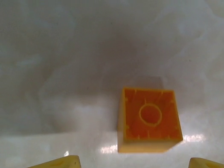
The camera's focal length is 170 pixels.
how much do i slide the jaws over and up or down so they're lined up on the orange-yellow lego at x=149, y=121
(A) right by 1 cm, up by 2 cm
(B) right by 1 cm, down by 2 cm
A
